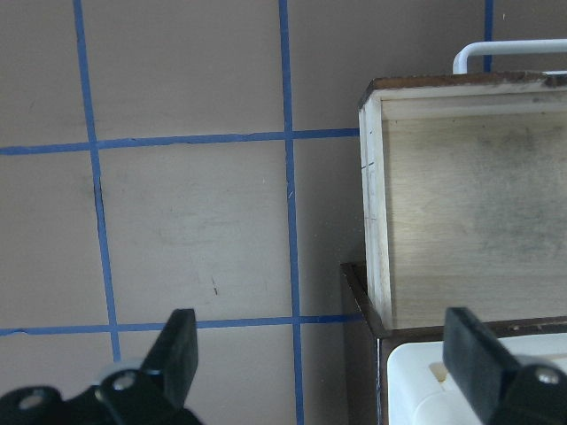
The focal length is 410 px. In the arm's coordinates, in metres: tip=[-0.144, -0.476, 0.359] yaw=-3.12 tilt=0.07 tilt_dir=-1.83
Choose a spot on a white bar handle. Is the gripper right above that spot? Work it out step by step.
White bar handle: pixel (523, 46)
Where the gripper would land: (301, 202)
Offset right in the image ≈ 0.191 m
Offset up in the image ≈ 0.151 m
Image right, in the arm's axes = (cos(yaw), sin(yaw)) = (cos(-3.12), sin(-3.12)) = (-1.000, -0.022)
Image up, in the arm's axes = (-sin(yaw), cos(yaw)) = (0.022, -1.000)
Move = offset right × image right + offset up × image up = 0.191 × (-1.000, -0.022) + 0.151 × (0.022, -1.000) = (-0.188, -0.155) m
Goal = tip + move = (-0.144, -0.476) + (-0.188, -0.155) = (-0.332, -0.631) m
Distance to move = √((-0.188)² + (-0.155)²) = 0.244 m
Lined up (within 0.02 m)? 0.244 ≥ 0.02, so no
